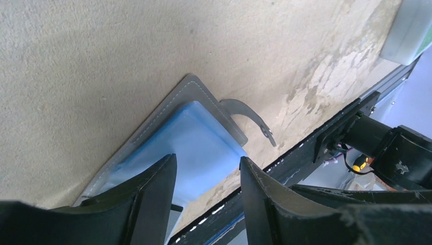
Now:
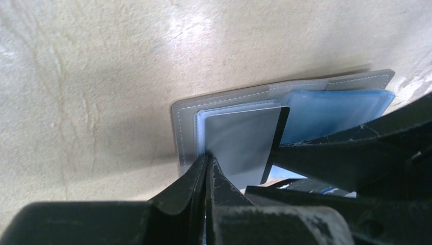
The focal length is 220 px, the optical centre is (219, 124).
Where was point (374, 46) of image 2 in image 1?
[236, 89]
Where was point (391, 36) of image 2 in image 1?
[248, 77]
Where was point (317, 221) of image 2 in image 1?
on the gripper
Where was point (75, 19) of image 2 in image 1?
out of view
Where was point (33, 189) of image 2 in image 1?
out of view
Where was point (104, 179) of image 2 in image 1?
out of view
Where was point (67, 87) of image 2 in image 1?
out of view
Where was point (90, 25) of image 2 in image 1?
out of view
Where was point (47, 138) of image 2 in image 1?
out of view
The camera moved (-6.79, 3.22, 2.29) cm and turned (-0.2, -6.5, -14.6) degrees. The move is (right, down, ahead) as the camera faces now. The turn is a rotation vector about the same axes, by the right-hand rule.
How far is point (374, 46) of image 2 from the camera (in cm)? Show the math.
In image 1: (236, 89)
Lens distortion: small
Corrected for the turn = (236, 89) rotated by (0.2, 6.5, 14.6) degrees = (270, 96)
Parallax in x = 270 − 374 = -104 px
Pixels from centre = 270 − 219 = 51 px
Depth = (focal length × move right − pixels from centre × move ahead) ÷ parallax = (220 × (-6.79) − 51 × 2.29) ÷ (-104) = (-1493.8 − 116.79) ÷ (-104) = -1610.59 ÷ (-104) = 15.5 cm
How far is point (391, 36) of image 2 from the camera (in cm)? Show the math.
In image 1: (248, 77)
Lens distortion: small
Corrected for the turn = (248, 77) rotated by (0.2, 6.5, 14.6) degrees = (285, 87)
Parallax in x = 285 − 391 = -106 px
Pixels from centre = 285 − 219 = 66 px
Depth = (focal length × move right − pixels from centre × move ahead) ÷ parallax = (220 × (-6.79) − 66 × 2.29) ÷ (-106) = (-1493.8 − 151.14) ÷ (-106) = -1644.94 ÷ (-106) = 15.5 cm
